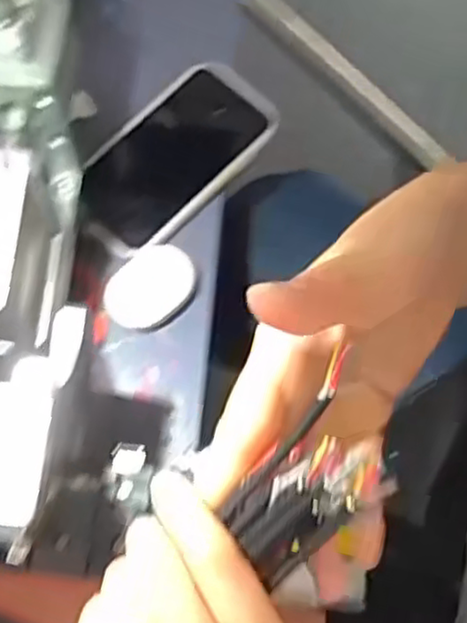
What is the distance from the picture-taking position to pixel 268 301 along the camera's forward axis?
0.190 metres

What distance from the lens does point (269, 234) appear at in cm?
62.9

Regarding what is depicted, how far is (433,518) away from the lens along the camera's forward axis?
0.410 metres

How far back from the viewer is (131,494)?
306 millimetres

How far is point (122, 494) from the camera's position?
306mm

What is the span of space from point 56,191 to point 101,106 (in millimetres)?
134

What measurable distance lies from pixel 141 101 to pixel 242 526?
432mm

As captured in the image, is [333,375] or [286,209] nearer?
[333,375]

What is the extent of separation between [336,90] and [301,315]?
85.4 cm

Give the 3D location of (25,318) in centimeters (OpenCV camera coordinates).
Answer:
(-10.7, 0.3, 35.1)

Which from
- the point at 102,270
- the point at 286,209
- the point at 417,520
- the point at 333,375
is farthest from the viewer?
the point at 286,209

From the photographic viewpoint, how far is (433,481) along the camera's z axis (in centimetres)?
41.4

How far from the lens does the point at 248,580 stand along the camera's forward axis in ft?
0.674

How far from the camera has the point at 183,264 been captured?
47.2 cm

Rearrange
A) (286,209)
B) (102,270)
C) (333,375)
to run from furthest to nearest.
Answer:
1. (286,209)
2. (102,270)
3. (333,375)

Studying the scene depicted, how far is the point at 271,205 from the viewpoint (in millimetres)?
628

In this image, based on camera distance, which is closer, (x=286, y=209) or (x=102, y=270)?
(x=102, y=270)

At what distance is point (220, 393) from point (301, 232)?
0.163 meters

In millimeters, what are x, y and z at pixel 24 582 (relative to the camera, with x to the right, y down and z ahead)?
(-93, 120, 291)

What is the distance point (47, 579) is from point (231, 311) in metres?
0.383

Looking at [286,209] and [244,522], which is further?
[286,209]

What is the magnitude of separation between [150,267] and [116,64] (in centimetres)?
18.0

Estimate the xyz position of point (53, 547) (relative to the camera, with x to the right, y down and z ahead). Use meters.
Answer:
(-0.080, 0.104, 0.292)
